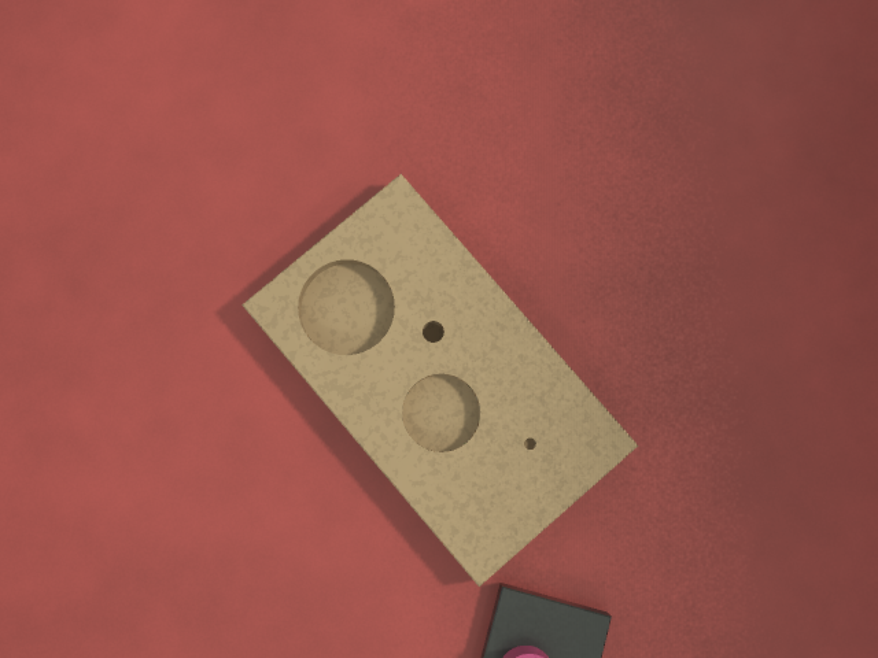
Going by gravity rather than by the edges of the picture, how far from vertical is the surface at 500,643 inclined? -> approximately 90 degrees
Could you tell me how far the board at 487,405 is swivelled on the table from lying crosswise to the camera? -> approximately 49 degrees
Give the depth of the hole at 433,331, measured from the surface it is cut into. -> approximately 10 millimeters
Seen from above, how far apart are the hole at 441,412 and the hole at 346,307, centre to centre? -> approximately 50 millimeters
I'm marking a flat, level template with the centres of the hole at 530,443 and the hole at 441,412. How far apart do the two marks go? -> approximately 33 millimeters
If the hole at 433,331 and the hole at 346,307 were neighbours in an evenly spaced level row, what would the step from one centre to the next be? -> approximately 32 millimeters
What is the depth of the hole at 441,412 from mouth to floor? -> approximately 6 millimeters
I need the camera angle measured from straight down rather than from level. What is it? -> approximately 7 degrees
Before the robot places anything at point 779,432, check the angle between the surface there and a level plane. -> approximately 0 degrees
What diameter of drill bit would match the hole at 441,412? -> approximately 27 millimeters
